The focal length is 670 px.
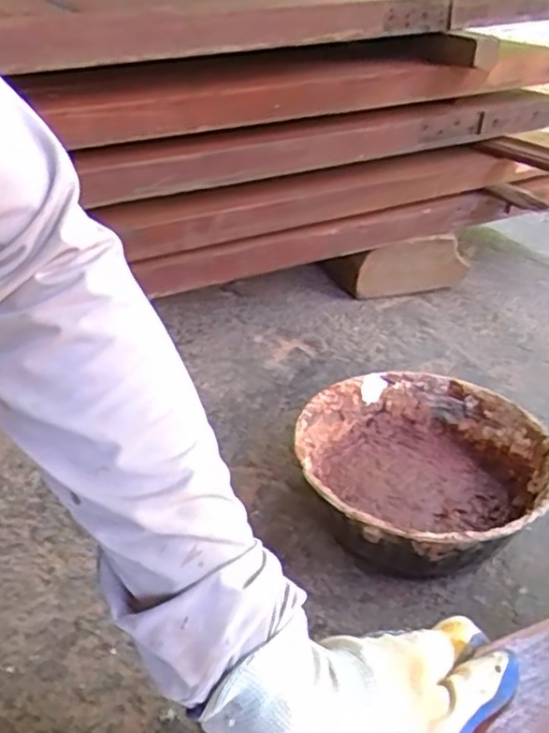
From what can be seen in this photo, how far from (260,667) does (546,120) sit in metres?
0.947

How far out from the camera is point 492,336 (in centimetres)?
86.1

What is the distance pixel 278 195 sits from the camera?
0.785 metres

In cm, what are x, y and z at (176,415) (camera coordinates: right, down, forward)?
(-4.0, 2.0, 27.3)

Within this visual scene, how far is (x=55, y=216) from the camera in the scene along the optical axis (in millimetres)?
255

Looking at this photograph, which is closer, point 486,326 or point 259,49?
point 259,49

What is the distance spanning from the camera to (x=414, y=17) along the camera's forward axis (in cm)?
80.3

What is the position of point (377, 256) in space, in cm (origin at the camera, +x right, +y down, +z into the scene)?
(13.8, -14.8, 89.4)

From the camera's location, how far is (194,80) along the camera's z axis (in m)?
0.708

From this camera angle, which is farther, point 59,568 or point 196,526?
point 59,568

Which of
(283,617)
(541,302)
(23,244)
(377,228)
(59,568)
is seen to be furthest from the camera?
(541,302)

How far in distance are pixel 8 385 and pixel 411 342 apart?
24.87 inches

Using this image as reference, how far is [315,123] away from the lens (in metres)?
0.782

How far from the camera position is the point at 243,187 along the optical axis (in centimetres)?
74.9

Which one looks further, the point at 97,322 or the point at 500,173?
the point at 500,173

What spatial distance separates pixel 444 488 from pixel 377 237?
38.8 cm

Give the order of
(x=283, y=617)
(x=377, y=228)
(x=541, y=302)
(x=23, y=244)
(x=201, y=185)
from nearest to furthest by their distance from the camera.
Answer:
(x=23, y=244), (x=283, y=617), (x=201, y=185), (x=377, y=228), (x=541, y=302)

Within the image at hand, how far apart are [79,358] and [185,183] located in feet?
1.620

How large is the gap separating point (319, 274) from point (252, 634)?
2.458 ft

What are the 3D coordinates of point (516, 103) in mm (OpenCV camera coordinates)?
(339, -367, 930)

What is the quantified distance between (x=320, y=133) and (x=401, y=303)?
10.38 inches

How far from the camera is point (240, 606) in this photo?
261 mm

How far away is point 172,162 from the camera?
701 millimetres
